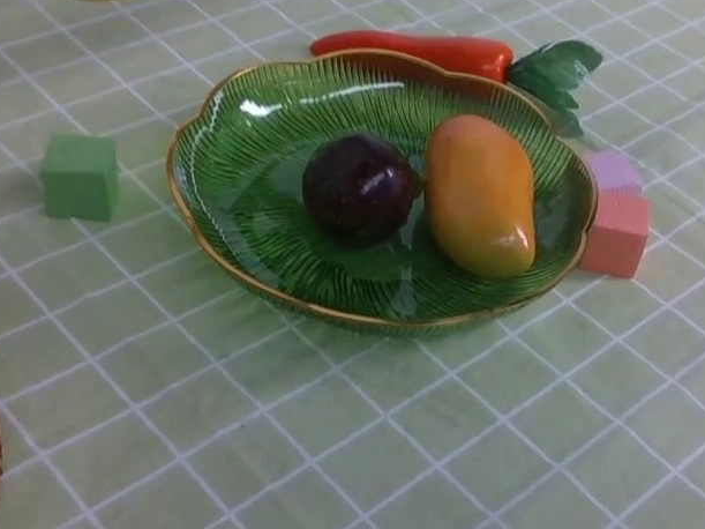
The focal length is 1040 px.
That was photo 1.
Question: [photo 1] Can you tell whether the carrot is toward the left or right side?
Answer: Right.

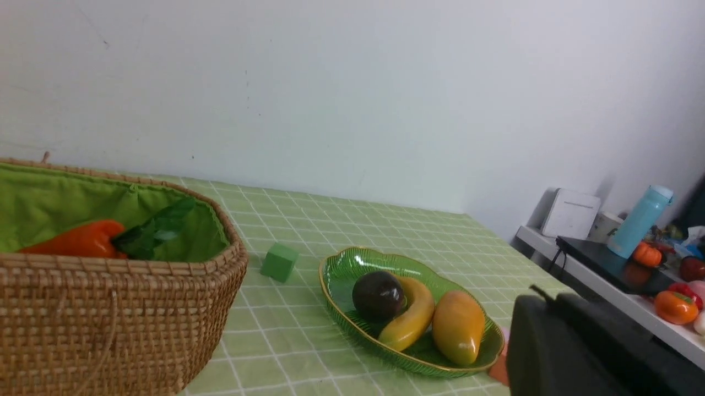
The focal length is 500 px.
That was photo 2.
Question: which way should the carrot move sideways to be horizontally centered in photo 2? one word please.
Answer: Right.

